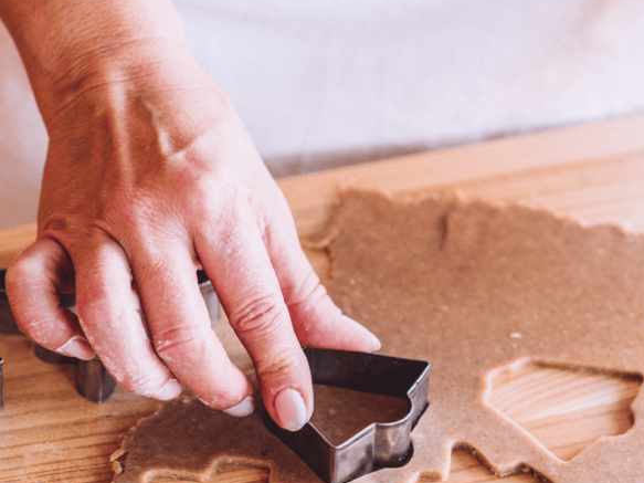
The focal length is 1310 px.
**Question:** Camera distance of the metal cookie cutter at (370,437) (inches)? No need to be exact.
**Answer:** 15

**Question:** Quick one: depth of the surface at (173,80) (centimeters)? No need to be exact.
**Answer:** 41

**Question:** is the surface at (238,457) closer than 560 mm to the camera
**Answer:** Yes

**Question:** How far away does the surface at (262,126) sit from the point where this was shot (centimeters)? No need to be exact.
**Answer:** 53

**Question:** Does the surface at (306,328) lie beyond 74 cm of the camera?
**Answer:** No

